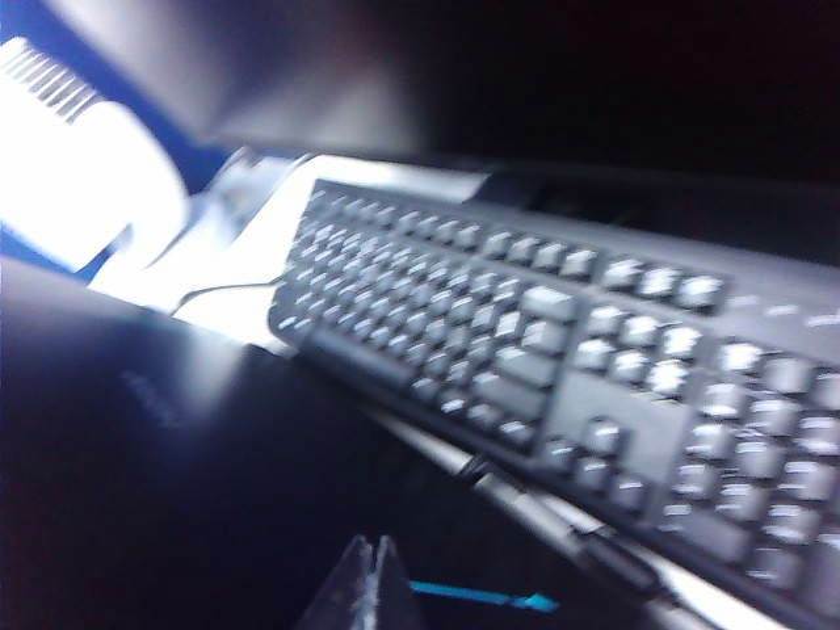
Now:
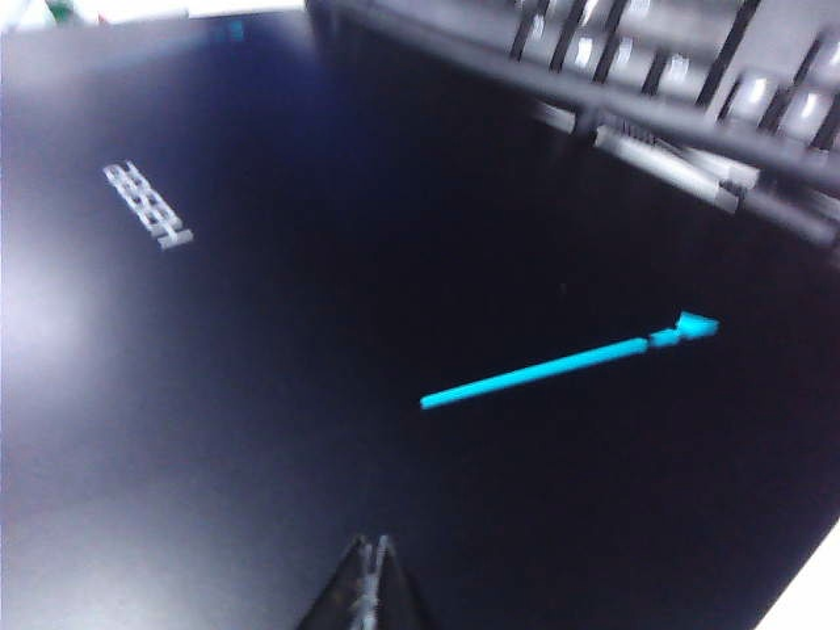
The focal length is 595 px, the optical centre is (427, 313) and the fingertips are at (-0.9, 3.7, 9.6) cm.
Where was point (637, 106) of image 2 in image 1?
[484, 445]
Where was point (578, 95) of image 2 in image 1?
[446, 431]
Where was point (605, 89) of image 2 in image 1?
[464, 429]
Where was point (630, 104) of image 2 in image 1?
[480, 442]
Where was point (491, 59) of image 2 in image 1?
[389, 397]
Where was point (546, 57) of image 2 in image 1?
[426, 402]
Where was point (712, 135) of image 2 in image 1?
[533, 472]
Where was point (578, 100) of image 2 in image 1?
[445, 432]
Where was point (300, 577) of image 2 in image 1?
out of view
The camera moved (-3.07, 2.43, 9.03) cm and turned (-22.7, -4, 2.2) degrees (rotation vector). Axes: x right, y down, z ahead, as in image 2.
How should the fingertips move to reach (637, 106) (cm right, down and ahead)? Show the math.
Match in image 1: (484, 445)
Lens distortion: small
Without the rotation = (484, 445) rotated by (22.7, 4, -2.2) degrees = (527, 203)
Parallax in x = 527 - 637 = -110 px
Pixels from centre = 527 - 427 = 100 px
Depth = (focal length * move right - pixels from centre * move ahead) / parallax = (595 * (-3.07) - 100 * 9.03) / (-110) = (-1826.65 - 903) / (-110) = -2729.65 / (-110) = 24.8 cm
Right of the camera = (x - centre x) * depth / focal length = (637 - 427) * 24.8 / 595 = 8.8 cm
Down from the camera = (y - centre y) * depth / focal length = (106 - 313) * 24.8 / 595 = -8.6 cm
Offset = (right, down, depth) - fingertips = (8.8, -8.6, 24.8) - (-0.9, 3.7, 9.6) = (9.7, -12.3, 15.2) cm
Would the fingertips close on that exact spot? no
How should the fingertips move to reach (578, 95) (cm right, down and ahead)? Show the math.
Match in image 1: (446, 431)
Lens distortion: small
Without the rotation = (446, 431) rotated by (22.7, 4, -2.2) degrees = (488, 190)
Parallax in y = 190 - 95 = 95 px
Pixels from centre = 190 - 313 = -123 px
Depth = (focal length * move down - pixels from centre * move ahead) / parallax = (595 * 2.43 - (-123) * 9.03) / 95 = (1445.85 - (-1110.69)) / 95 = 2556.54 / 95 = 26.9 cm
Right of the camera = (x - centre x) * depth / focal length = (578 - 427) * 26.9 / 595 = 6.8 cm
Down from the camera = (y - centre y) * depth / focal length = (95 - 313) * 26.9 / 595 = -9.9 cm
Offset = (right, down, depth) - fingertips = (6.8, -9.9, 26.9) - (-0.9, 3.7, 9.6) = (7.7, -13.6, 17.3) cm
Would the fingertips close on that exact spot? no
